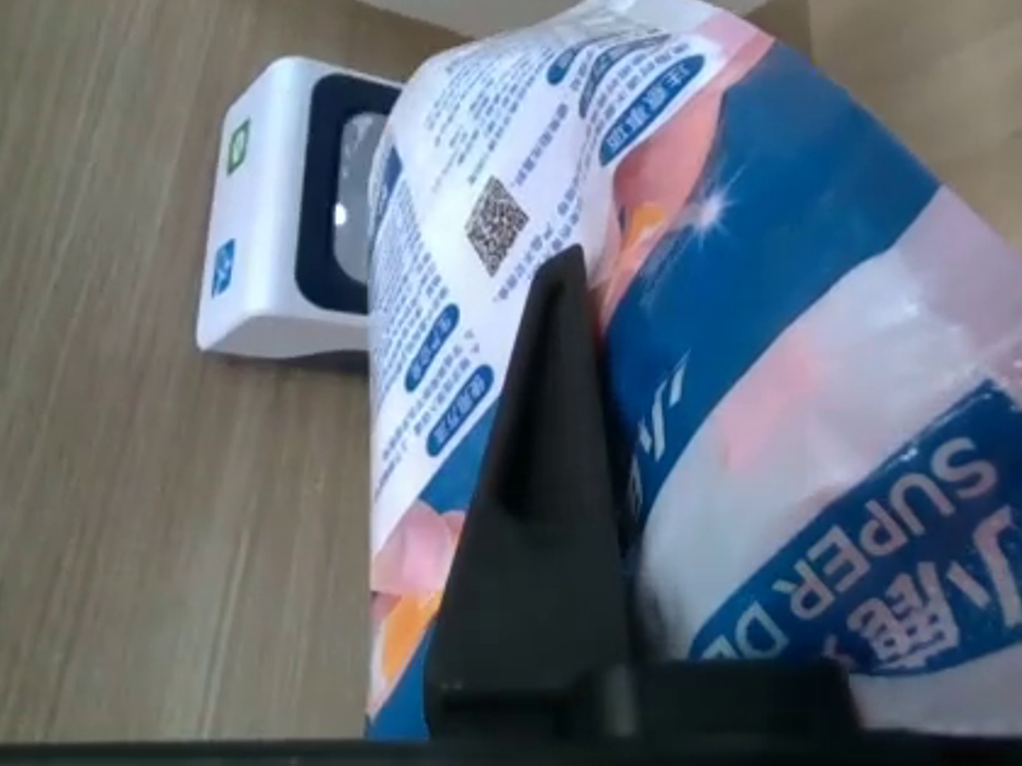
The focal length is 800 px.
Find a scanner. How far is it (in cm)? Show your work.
Pixel: (285, 220)
Opposite edges: (277, 358), (316, 62)
Apparent size = sqrt((316 - 277)^2 + (358 - 62)^2) = 299 px
Physical size: about 9.7 cm
Distance = focal length * physical size / apparent size = 800 * 9.7 / 299 = 26.0 cm
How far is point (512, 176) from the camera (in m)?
0.138
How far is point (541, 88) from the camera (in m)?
0.137
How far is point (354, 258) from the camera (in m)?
0.254
